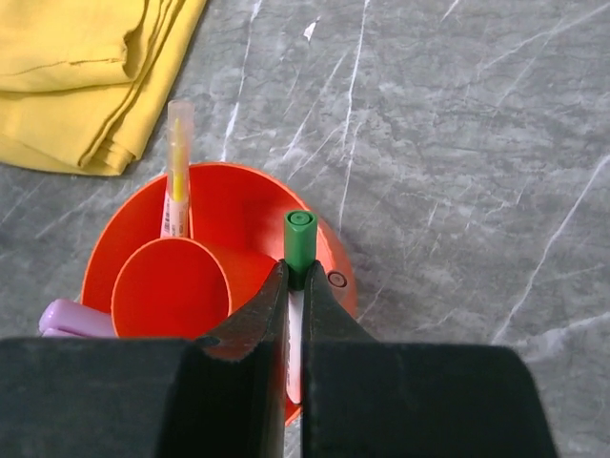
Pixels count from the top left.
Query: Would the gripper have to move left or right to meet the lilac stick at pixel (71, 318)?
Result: left
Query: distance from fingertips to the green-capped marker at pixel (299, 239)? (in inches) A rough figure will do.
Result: 1
